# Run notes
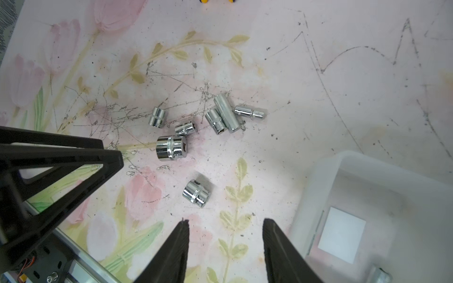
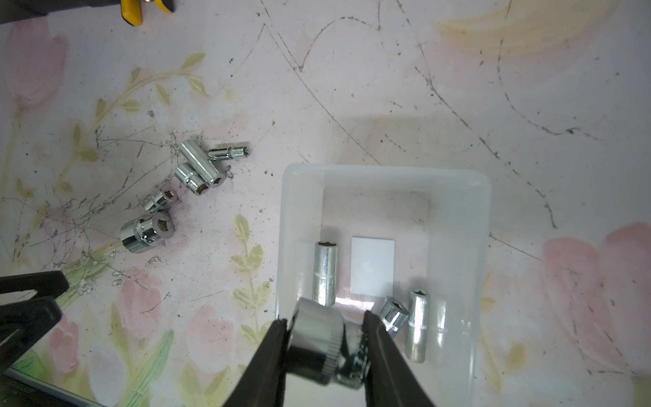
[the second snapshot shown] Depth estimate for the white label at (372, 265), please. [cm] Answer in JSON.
{"value_cm": 19.4}
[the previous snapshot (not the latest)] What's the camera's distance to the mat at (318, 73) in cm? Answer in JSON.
{"value_cm": 19.4}
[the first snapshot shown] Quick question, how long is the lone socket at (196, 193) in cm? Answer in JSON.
{"value_cm": 3.1}
